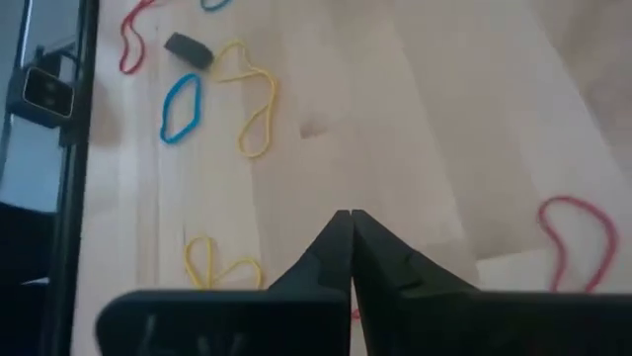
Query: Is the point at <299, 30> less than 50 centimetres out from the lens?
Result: Yep
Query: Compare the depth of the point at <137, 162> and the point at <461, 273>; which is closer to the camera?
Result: The point at <461, 273>, by the look of it.
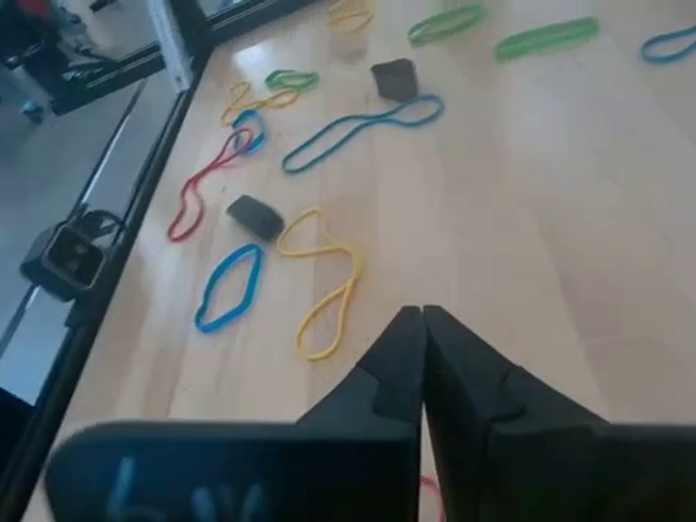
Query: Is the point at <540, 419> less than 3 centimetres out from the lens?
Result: Nope
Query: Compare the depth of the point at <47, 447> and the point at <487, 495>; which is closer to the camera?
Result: The point at <487, 495>, by the look of it.
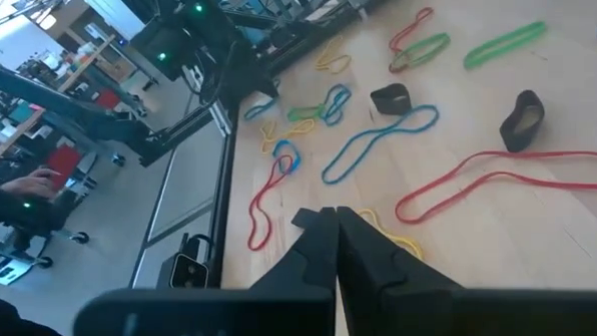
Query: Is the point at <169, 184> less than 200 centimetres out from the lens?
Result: Nope
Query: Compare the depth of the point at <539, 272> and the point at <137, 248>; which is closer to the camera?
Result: The point at <539, 272>, by the look of it.
